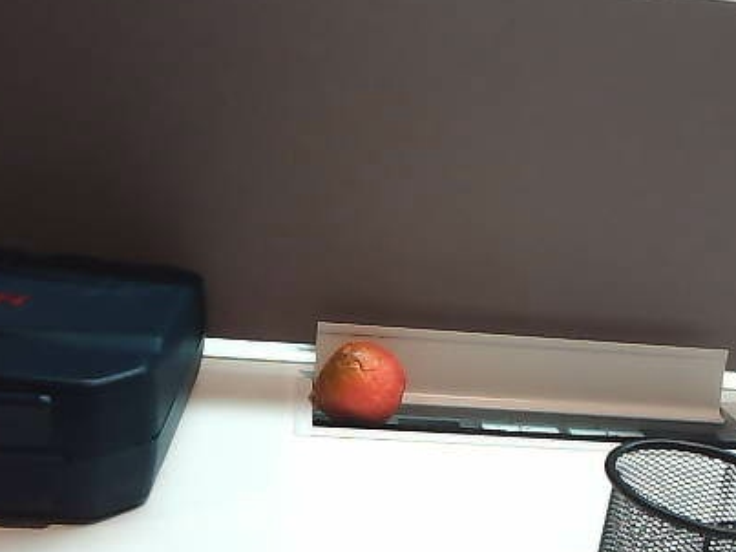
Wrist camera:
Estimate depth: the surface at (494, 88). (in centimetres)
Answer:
68.8 cm
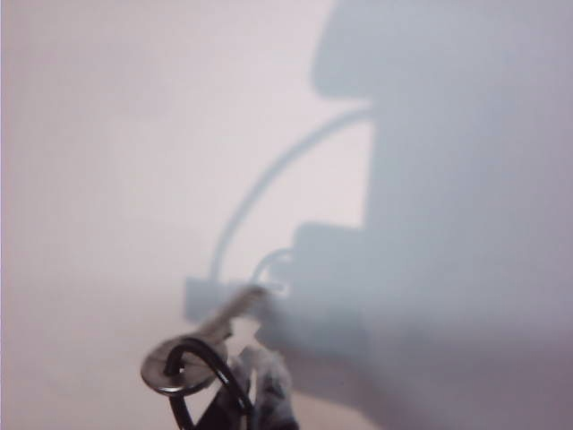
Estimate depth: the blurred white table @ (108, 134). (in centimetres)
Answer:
17.0 cm
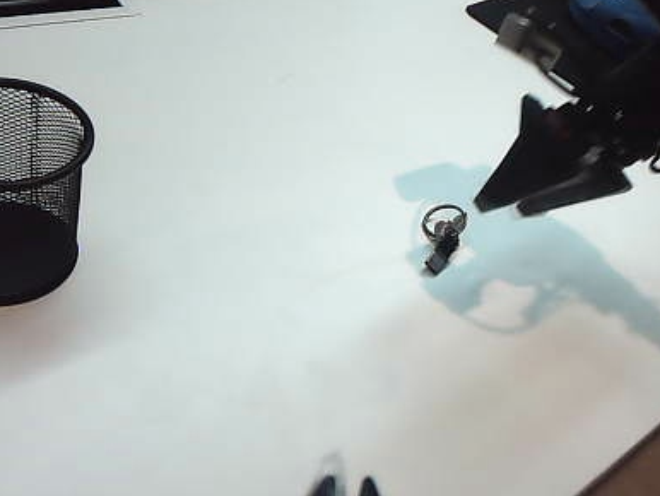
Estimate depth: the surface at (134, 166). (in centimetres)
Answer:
58.2 cm
